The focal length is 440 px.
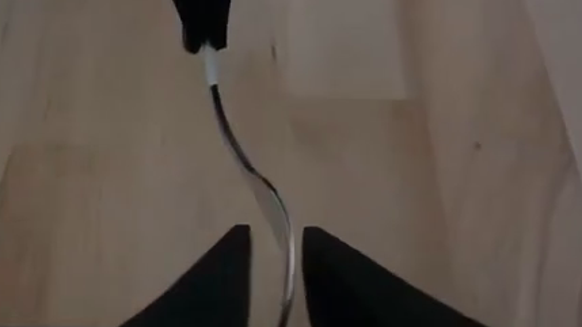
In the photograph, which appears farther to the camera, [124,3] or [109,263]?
[124,3]

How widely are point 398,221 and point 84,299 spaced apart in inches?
3.76

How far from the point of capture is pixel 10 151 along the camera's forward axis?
0.439 feet

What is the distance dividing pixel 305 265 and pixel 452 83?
0.09 metres

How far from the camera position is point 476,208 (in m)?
0.14

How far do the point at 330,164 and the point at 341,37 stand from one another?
5.2 cm

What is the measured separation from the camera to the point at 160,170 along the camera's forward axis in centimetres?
13.7

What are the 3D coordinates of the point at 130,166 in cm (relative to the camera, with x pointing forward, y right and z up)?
(13.6, -5.1, -0.1)

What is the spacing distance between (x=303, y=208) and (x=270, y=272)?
0.02m

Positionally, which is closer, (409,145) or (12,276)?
(12,276)

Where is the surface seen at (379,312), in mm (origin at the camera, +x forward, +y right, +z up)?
(66, 13, -22)

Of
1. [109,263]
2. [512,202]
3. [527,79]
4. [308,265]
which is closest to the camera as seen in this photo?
[308,265]

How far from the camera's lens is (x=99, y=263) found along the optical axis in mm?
123

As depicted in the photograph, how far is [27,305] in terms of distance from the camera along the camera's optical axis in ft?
0.38

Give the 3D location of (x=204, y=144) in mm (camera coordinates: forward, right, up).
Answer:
(142, -29, 6)

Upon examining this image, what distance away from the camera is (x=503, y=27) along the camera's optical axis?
0.571 feet

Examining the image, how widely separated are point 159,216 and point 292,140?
0.05 m

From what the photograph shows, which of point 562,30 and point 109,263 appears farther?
point 562,30

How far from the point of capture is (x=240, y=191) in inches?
5.38

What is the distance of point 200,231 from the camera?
13.0cm

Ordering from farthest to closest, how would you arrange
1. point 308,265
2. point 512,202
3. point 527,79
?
point 527,79
point 512,202
point 308,265

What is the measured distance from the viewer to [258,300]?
0.406 ft

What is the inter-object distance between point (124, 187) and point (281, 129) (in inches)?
2.13
